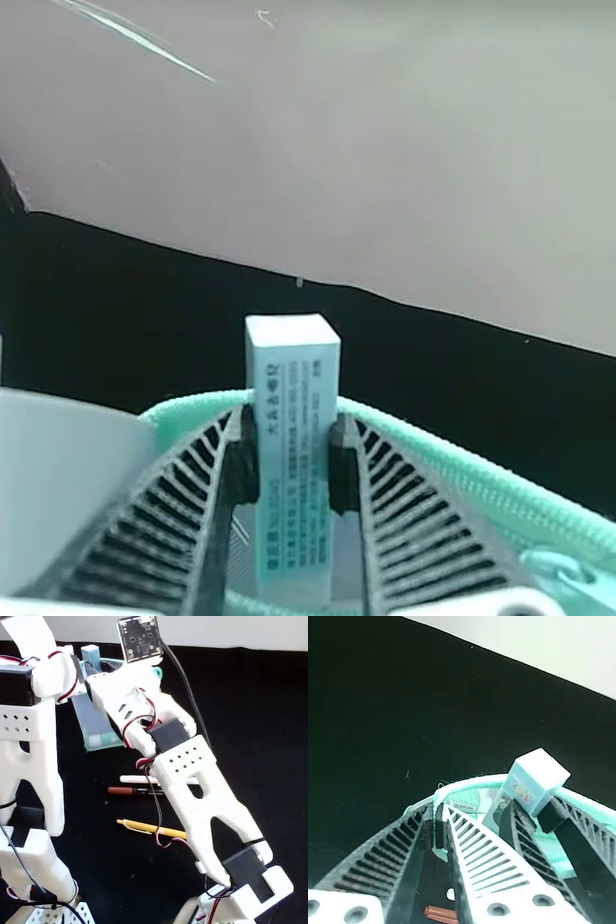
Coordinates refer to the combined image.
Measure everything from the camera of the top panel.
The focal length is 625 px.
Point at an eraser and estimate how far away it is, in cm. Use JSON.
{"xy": [290, 361], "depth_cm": 12.8}
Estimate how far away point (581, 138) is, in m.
0.319
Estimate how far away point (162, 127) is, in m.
0.473
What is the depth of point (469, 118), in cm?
34.1
